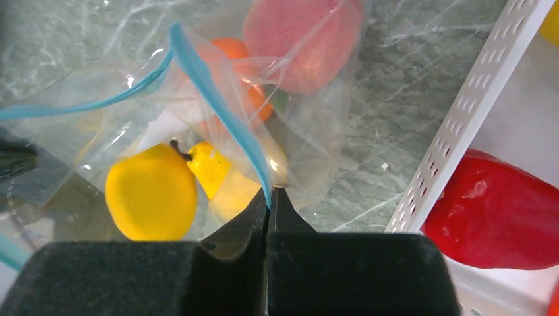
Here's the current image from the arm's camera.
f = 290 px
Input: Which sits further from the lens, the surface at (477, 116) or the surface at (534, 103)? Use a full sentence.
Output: Comparing the surface at (534, 103) with the surface at (477, 116), the object at greater depth is the surface at (534, 103).
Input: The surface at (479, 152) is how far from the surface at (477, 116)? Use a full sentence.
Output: The Euclidean distance from the surface at (477, 116) to the surface at (479, 152) measures 8.3 centimeters.
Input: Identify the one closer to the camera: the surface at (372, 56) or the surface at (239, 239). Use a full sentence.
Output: Of the surface at (372, 56) and the surface at (239, 239), nearest the camera position is the surface at (239, 239).
